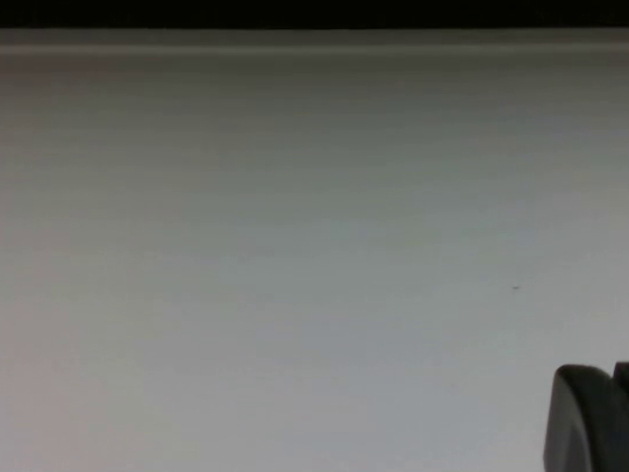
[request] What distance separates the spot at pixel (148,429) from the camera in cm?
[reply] Approximately 35.9 cm
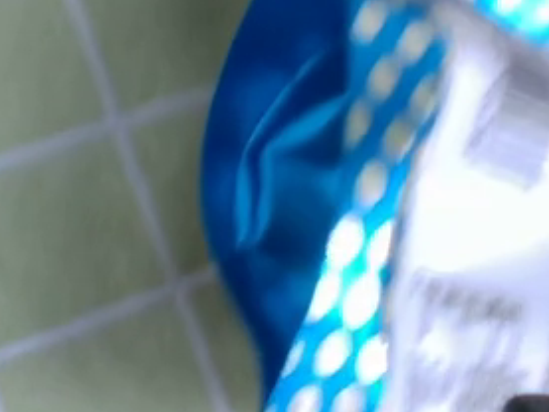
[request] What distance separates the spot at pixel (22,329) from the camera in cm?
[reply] Approximately 25.9 cm
